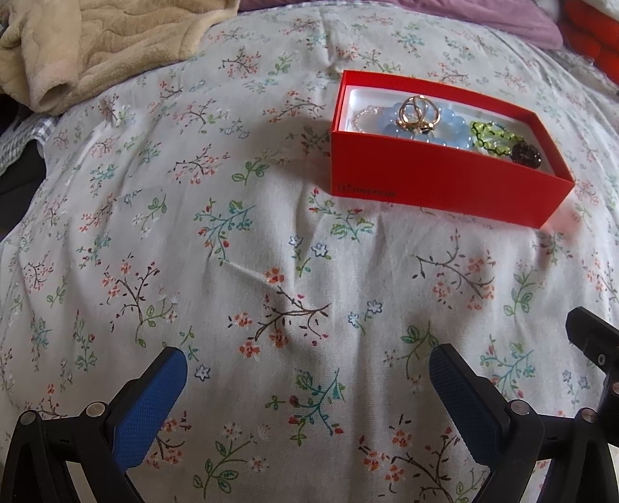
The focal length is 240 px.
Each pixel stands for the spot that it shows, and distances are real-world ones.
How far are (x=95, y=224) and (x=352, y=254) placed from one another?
24.7cm

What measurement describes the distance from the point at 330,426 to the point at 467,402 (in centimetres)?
7.9

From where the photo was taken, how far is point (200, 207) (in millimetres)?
200

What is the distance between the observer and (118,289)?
176mm

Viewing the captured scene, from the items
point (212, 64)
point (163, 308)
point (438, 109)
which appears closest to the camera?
point (163, 308)

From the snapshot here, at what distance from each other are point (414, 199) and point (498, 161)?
0.067 metres

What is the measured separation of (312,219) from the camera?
0.187 meters

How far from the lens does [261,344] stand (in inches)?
5.97

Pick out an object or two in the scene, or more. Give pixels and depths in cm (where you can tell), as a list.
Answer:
- blue bead bracelet (445, 134)
- pale bead strand (362, 115)
- beige blanket (97, 43)
- floral bedspread (232, 270): 17.3 cm
- red box (436, 182): 17.0 cm
- green bead bracelet (491, 135)

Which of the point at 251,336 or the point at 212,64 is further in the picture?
the point at 212,64

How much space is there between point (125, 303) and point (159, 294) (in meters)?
0.031

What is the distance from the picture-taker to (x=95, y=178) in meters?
0.269

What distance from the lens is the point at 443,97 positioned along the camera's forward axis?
0.193 meters

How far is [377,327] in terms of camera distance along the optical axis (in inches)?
6.15

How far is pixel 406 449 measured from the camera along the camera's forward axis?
12.0 cm

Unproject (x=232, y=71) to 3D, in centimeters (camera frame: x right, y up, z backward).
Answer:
(-10.4, 25.3, -31.0)

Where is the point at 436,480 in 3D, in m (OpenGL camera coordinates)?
(0.067, -0.117, -0.105)

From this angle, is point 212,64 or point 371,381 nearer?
point 371,381
